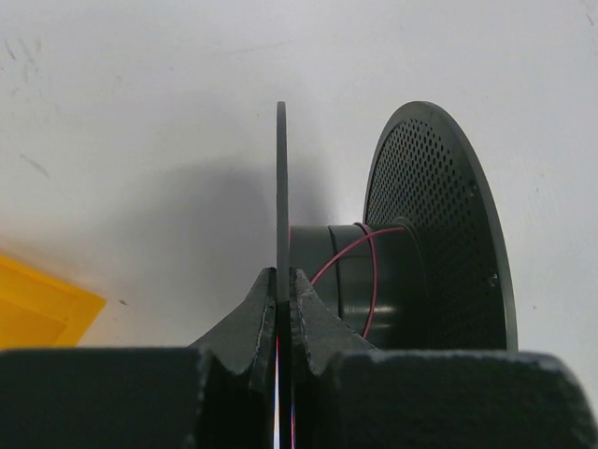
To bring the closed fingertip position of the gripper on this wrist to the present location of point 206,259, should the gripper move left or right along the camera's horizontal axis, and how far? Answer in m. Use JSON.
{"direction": "left", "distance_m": 0.068}

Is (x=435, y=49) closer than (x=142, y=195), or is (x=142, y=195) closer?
(x=142, y=195)

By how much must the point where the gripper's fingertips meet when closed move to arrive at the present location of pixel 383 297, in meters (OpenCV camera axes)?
(0.041, 0.012, 0.030)

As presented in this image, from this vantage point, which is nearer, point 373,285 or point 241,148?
point 373,285

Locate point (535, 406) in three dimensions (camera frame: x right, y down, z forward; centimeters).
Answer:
(1.8, 1.4, 3.1)

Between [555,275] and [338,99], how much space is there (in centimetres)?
26.0

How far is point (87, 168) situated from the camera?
11.78 inches

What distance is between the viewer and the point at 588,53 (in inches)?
16.36

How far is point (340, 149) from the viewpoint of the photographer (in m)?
0.345

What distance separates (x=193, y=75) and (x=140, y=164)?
0.084m

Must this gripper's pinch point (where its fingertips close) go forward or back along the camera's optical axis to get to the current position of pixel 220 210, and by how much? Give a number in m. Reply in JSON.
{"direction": "forward", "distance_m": 0.168}

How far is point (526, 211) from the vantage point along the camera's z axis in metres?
0.380

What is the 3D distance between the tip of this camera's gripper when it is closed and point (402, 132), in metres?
0.102

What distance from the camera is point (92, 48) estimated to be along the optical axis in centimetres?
30.9

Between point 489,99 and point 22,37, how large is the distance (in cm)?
39.6

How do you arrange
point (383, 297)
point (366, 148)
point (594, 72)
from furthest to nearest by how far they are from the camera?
point (594, 72), point (366, 148), point (383, 297)

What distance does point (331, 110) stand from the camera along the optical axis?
0.347 meters

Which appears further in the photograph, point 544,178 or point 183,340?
point 544,178

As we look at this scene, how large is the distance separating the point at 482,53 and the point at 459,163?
29.9 cm

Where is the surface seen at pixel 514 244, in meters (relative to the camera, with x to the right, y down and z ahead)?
(0.198, 0.018, 0.373)

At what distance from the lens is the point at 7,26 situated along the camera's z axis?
0.297 m

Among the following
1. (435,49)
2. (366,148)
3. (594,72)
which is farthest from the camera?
(594,72)

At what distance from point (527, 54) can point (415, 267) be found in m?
0.333

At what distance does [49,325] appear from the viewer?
28.2 centimetres

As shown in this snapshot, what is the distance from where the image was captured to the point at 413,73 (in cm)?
36.8

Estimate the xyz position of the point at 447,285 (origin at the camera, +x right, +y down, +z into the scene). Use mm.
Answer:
(58, 24, 160)

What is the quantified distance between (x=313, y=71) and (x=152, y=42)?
0.132 m
